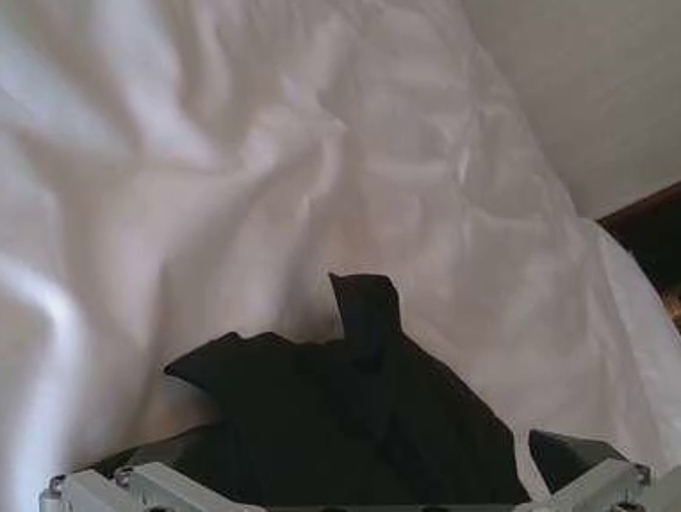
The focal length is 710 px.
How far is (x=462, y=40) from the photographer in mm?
1104

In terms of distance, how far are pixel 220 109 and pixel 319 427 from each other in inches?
6.51

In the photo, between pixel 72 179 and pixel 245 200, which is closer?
pixel 72 179

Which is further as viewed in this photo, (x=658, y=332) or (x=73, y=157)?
(x=658, y=332)

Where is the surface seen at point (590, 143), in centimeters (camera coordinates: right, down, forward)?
(124.2, -55.6, 353.0)

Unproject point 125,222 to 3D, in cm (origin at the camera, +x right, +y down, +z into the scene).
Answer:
(-7.5, -1.2, 24.6)

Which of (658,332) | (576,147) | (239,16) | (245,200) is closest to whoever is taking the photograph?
(245,200)

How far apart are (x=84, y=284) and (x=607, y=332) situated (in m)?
0.946

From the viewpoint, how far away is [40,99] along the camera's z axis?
23.9 centimetres

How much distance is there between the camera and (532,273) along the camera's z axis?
797 mm

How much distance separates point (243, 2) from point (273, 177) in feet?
0.451

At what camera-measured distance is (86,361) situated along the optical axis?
0.194 metres

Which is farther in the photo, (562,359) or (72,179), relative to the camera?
(562,359)

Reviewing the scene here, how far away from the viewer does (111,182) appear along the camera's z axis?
254mm

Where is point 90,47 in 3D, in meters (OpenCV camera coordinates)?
(-0.096, -0.080, 0.272)

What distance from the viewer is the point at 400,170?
542mm

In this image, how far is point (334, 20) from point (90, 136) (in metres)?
0.359

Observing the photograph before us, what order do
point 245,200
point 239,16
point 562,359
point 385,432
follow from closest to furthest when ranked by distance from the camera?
1. point 385,432
2. point 245,200
3. point 239,16
4. point 562,359

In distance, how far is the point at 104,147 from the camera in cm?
26.0

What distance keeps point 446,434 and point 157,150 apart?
0.550 ft

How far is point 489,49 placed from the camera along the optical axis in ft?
10.994

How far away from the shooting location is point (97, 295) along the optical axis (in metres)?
0.213

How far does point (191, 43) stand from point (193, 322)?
0.524 ft
